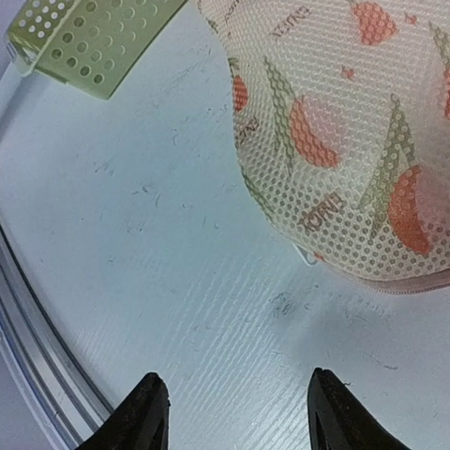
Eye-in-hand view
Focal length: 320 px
Across and up/down, how far is the bag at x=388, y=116 from where the TCP is pointing (inches)?
That's 2.0 inches to the right and 3.1 inches up.
What's the remaining forward stroke to the bag (inches)?
1.6 inches.
